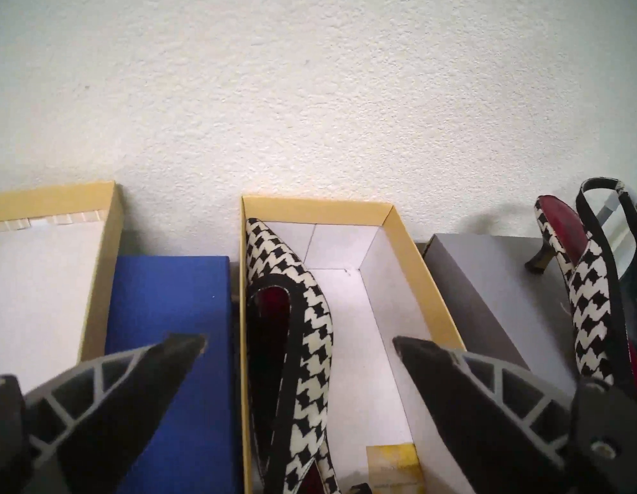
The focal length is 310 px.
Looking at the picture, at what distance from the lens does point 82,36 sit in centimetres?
16.4

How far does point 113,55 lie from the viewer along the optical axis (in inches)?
7.03

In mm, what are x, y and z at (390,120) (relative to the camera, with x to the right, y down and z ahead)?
(59, -102, 252)

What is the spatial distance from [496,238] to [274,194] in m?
0.21

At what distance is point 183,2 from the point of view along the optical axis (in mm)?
168

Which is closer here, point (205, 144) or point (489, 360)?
point (489, 360)

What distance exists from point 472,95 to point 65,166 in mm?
337

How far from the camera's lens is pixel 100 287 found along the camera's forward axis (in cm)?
16.8

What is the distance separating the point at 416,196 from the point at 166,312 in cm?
24.8

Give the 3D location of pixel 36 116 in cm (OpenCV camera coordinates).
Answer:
(-20.8, -9.9, 18.8)

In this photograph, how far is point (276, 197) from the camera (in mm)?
268

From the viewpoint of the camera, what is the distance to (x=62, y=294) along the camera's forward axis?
17.7 cm

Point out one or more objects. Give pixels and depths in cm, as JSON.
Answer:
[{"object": "black-and-white houndstooth slingback shoe", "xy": [307, 321], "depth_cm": 20.2}, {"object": "shallow tan lid", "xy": [12, 289], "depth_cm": 17.1}]

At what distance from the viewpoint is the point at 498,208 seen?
34.5 cm

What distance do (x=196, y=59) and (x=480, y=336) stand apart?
0.28 metres

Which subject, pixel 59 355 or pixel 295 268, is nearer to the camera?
pixel 59 355

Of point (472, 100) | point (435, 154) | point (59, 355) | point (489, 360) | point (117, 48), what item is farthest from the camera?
point (435, 154)

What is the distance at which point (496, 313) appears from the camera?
0.700 feet
